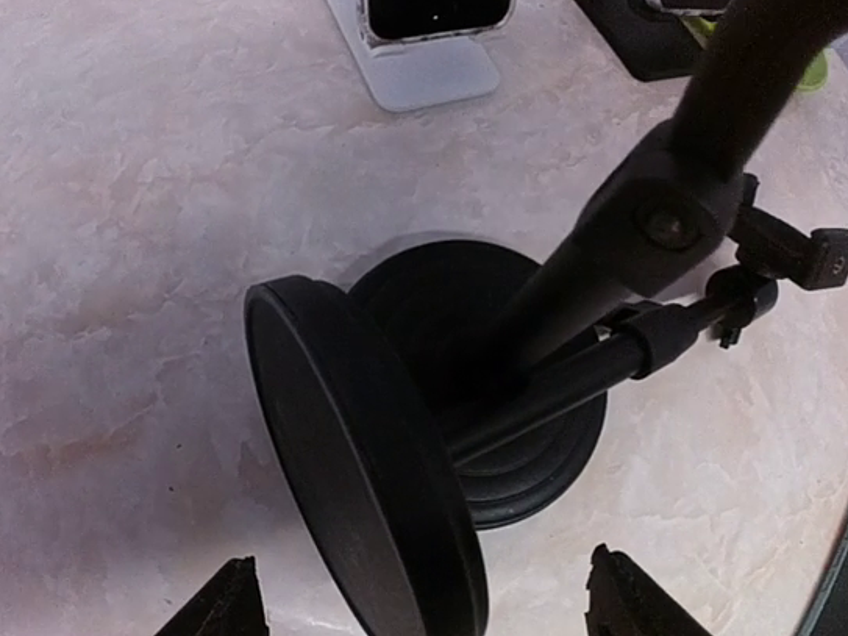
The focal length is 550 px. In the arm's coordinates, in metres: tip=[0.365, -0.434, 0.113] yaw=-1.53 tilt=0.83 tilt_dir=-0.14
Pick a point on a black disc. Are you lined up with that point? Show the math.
Black disc: at (364, 460)
Where the gripper would land if lowered straight down: (427, 584)
Error right in the image ≈ -0.012 m
Error up in the image ≈ 0.023 m
Image right, in the arm's axes = (cos(yaw), sin(yaw)) = (cos(-1.53), sin(-1.53)) = (0.041, -0.999)
Image up, in the arm's axes = (-sin(yaw), cos(yaw)) = (0.999, 0.041)
Move = error right × image right + error up × image up = -0.012 × (0.041, -0.999) + 0.023 × (0.999, 0.041) = (0.022, 0.013) m
New position = tip + move = (0.365, -0.434) + (0.022, 0.013) = (0.387, -0.421) m
Length of the move = √(0.022² + 0.013²) = 0.026 m
Lined up (within 0.02 m)? 0.026 ≥ 0.02, so no
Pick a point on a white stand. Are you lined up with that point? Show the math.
White stand: at (434, 72)
Where the gripper would land if lowered straight down: (427, 584)
Error right in the image ≈ 0.027 m
Error up in the image ≈ 0.214 m
Image right, in the arm's axes = (cos(yaw), sin(yaw)) = (cos(-1.53), sin(-1.53)) = (0.041, -0.999)
Image up, in the arm's axes = (-sin(yaw), cos(yaw)) = (0.999, 0.041)
Move = error right × image right + error up × image up = 0.027 × (0.041, -0.999) + 0.214 × (0.999, 0.041) = (0.215, -0.018) m
New position = tip + move = (0.365, -0.434) + (0.215, -0.018) = (0.580, -0.452) m
Length of the move = √(0.215² + (-0.018)²) = 0.216 m
Lined up (within 0.02 m)? 0.216 ≥ 0.02, so no
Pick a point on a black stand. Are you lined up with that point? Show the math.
Black stand: at (653, 44)
Where the gripper would land if lowered straight down: (427, 584)
Error right in the image ≈ 0.166 m
Error up in the image ≈ 0.269 m
Image right, in the arm's axes = (cos(yaw), sin(yaw)) = (cos(-1.53), sin(-1.53)) = (0.041, -0.999)
Image up, in the arm's axes = (-sin(yaw), cos(yaw)) = (0.999, 0.041)
Move = error right × image right + error up × image up = 0.166 × (0.041, -0.999) + 0.269 × (0.999, 0.041) = (0.276, -0.155) m
New position = tip + move = (0.365, -0.434) + (0.276, -0.155) = (0.641, -0.589) m
Length of the move = √(0.276² + (-0.155)²) = 0.317 m
Lined up (within 0.02 m)? 0.317 ≥ 0.02, so no
